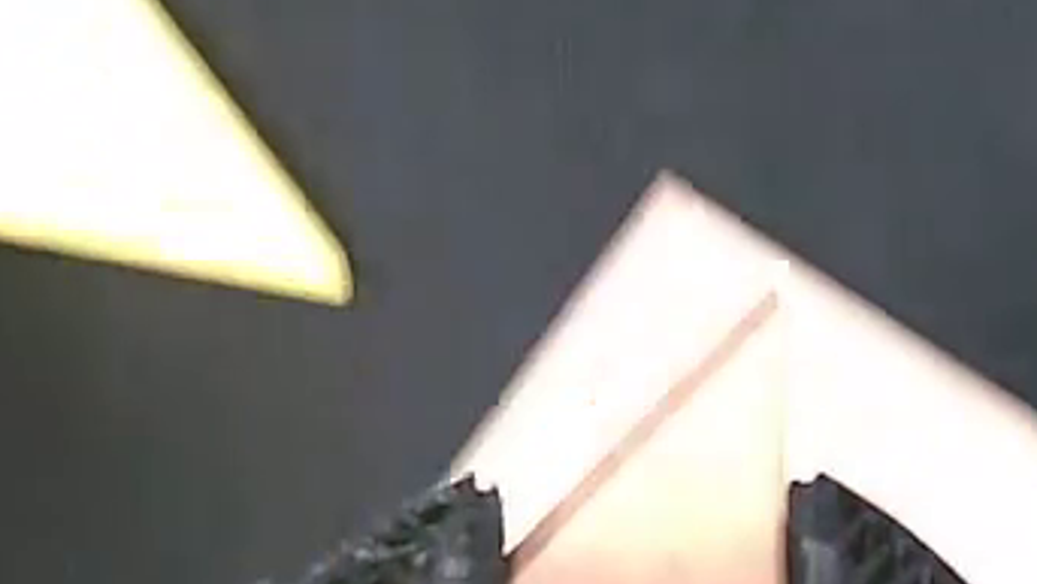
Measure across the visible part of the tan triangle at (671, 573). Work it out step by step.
Real span ≈ 2.5 cm
Edges: (514, 576), (780, 571)
Apparent span = √((780 − 514)² + (576 − 571)²) = 266 px
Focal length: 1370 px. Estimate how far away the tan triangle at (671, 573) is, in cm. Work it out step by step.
Depth = focal length × real span ÷ apparent span = 1370 × 2.5 ÷ 266 = 12.9 cm
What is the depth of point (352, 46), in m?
0.219
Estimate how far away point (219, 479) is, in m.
0.237
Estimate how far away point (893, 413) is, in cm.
22.9
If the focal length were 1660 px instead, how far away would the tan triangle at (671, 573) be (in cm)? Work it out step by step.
Depth = focal length × real span ÷ apparent span = 1660 × 2.5 ÷ 266 = 15.6 cm
